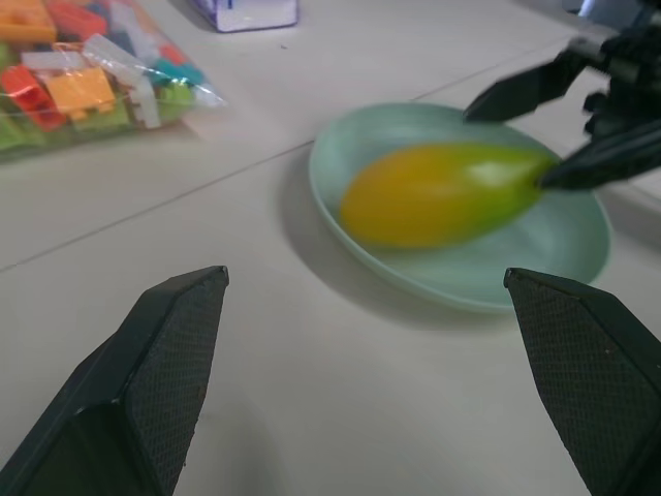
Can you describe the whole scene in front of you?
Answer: I see a pale tabletop with a dish holding something yellow and green, and another dark gripper reaching in from the right. A bag of colourful pieces lies nearby, and part of a white and purple object shows at the top. My own dark gripper fingers are at the lower left and lower right.
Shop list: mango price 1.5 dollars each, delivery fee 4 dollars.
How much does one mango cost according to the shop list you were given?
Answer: 1.5 dollars
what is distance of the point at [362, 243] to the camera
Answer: Roughly 9.3 inches
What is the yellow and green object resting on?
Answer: It is resting on a round, pale blue-green plate.
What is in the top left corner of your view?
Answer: It's a clear plastic bag of colourful toy building blocks.
